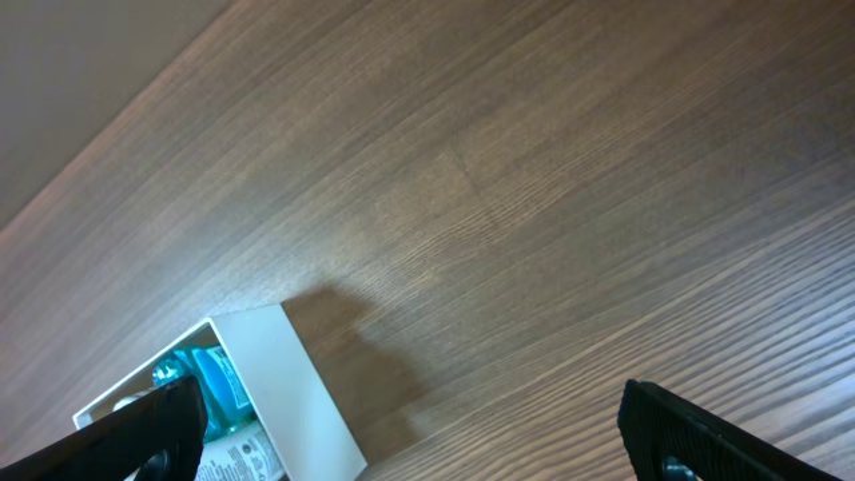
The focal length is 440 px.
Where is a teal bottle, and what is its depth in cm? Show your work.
Position in the image: (201, 361)
Opposite edges: (174, 350), (240, 425)
Size in pixels = sqrt((240 - 174)^2 + (425 - 350)^2) = 100 px
Physical size: about 8.0 cm
Depth = focal length * physical size / size in pixels = 440 * 8.0 / 100 = 35.2 cm
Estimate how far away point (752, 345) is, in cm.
34.0
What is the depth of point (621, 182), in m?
0.369
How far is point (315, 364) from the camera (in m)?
0.442
